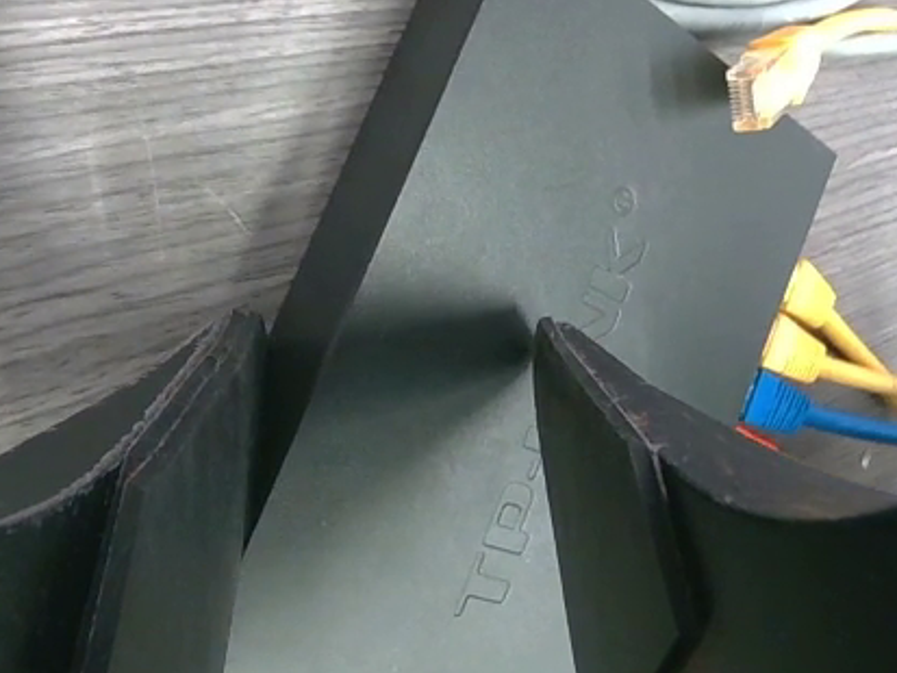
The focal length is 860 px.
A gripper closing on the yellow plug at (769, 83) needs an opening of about 15 mm.
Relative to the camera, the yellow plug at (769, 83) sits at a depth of 163 mm.
